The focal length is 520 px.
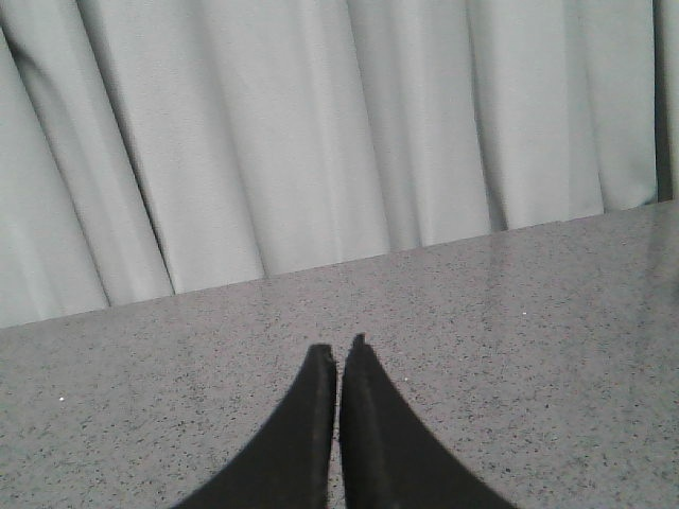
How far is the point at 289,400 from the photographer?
87mm

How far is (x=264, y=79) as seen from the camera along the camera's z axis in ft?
1.903

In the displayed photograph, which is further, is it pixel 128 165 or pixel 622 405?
pixel 128 165

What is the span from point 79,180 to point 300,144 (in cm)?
24.2

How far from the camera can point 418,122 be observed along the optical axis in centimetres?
59.8

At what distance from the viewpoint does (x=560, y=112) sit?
625mm

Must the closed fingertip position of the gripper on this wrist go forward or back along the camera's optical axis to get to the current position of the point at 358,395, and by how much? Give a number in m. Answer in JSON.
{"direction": "back", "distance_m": 0.026}

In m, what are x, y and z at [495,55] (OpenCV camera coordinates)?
(0.181, -0.206, 0.610)

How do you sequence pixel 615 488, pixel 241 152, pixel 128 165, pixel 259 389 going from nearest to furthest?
pixel 615 488
pixel 259 389
pixel 128 165
pixel 241 152

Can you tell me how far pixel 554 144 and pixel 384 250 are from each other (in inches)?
9.56

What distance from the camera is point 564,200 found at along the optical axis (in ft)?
2.195

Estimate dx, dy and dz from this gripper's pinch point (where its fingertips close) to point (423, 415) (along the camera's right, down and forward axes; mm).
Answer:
(59, 94, 250)

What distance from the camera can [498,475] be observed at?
310 millimetres

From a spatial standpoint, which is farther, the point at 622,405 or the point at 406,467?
the point at 622,405

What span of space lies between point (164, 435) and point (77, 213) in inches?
11.95

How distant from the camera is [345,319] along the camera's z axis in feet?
1.665

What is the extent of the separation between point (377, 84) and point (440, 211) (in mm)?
171

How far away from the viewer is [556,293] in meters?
0.506

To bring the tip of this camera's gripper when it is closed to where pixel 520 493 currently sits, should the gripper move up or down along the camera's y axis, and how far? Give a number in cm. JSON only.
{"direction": "down", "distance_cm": 11.3}

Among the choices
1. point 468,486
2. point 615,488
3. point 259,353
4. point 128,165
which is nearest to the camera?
point 468,486

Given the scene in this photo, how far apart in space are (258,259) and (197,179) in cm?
12.0

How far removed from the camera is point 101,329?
555 millimetres

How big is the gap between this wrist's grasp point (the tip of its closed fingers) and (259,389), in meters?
0.324

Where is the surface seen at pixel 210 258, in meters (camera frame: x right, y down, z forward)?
(-0.151, 0.029, 0.608)

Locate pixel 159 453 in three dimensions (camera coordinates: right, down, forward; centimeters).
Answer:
(-12.5, 15.2, 36.5)

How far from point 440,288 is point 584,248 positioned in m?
0.182
